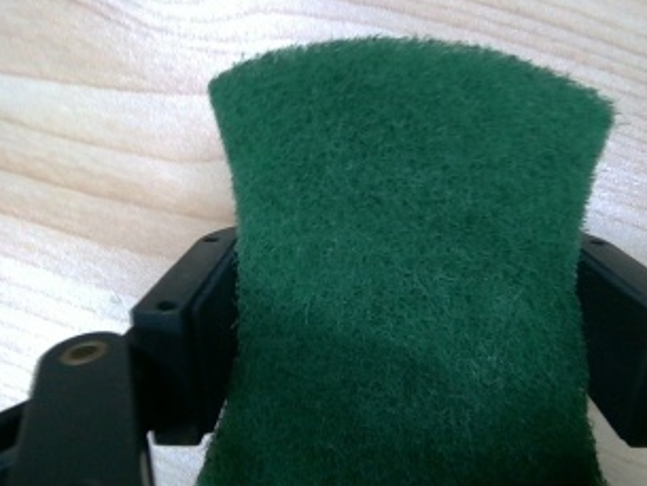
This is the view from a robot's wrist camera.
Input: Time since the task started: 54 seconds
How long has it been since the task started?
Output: 54 seconds
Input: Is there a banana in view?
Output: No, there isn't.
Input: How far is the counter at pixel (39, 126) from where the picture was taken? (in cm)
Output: 11.7 cm
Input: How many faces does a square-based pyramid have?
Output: A square-based pyramid has five faces.
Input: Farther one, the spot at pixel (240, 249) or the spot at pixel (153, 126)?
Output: the spot at pixel (153, 126)
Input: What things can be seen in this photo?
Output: A green scouring pad, black gripper parts, and a light wooden surface.
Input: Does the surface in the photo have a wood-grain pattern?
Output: Yes, it does.
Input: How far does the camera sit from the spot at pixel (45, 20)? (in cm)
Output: 11.9 cm
